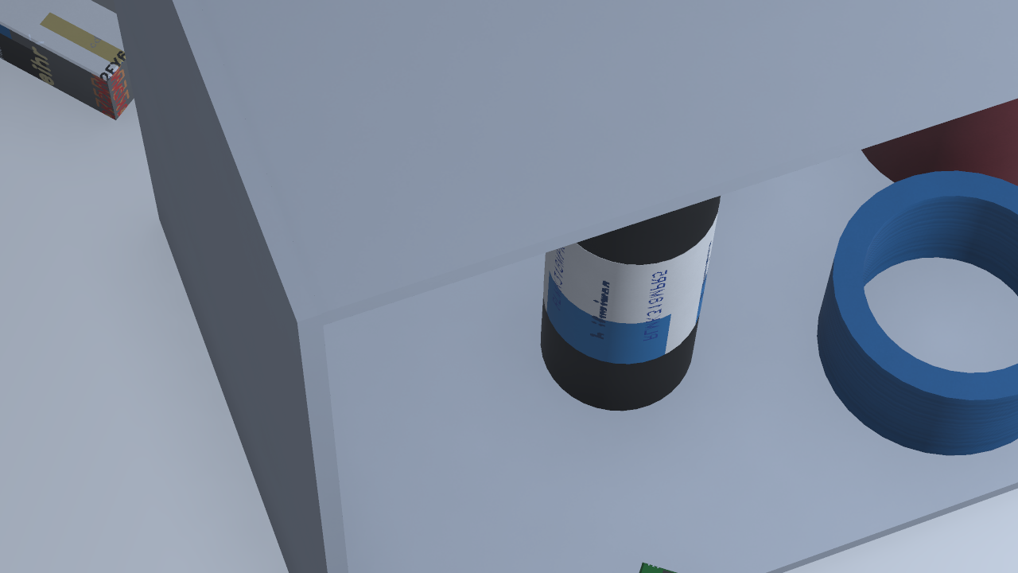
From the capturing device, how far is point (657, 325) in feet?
2.98

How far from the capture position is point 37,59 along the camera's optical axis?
1.03 meters

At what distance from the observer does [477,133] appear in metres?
0.66

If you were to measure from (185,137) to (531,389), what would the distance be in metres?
0.24

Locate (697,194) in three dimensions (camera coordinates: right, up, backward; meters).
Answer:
(0.049, 0.024, -0.656)

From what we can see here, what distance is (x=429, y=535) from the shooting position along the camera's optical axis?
0.94 meters

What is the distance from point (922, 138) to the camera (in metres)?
0.98

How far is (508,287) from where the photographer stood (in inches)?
39.06

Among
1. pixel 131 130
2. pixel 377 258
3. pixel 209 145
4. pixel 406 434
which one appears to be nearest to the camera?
pixel 377 258

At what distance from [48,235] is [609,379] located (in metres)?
0.24

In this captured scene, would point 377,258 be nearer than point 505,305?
Yes

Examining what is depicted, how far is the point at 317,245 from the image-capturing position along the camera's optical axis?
64.4 centimetres

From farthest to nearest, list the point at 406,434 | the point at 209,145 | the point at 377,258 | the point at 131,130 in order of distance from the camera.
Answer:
the point at 131,130, the point at 406,434, the point at 209,145, the point at 377,258

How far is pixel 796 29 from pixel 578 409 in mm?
315

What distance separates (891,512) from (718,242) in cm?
13.2

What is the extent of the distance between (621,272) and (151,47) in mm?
186

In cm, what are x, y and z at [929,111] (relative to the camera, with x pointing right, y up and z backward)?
(11.2, 4.7, -66.7)

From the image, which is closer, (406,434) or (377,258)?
(377,258)

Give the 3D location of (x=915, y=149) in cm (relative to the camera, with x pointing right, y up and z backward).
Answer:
(16.1, 5.4, -99.1)

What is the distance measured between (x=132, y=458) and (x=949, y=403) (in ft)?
1.02

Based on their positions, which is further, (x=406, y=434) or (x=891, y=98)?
(x=406, y=434)

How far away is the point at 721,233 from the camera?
1006 mm

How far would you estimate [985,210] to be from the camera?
965 mm
